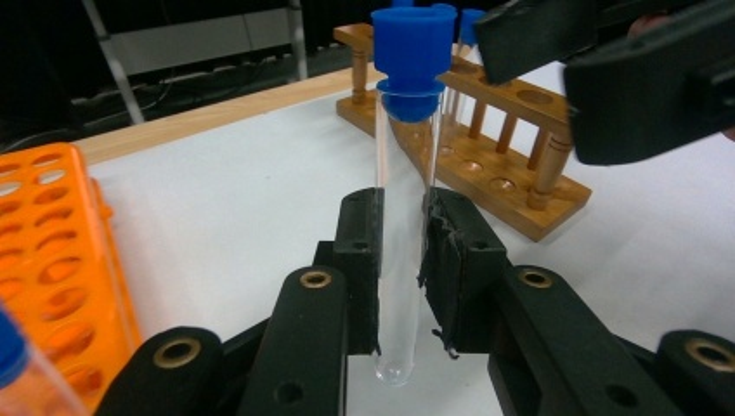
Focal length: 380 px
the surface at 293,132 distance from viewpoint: 37 cm.
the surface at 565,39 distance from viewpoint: 14 cm.
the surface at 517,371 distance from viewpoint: 7 cm.
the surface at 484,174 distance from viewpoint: 29 cm.
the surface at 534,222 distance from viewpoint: 25 cm.
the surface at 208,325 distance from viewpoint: 21 cm.
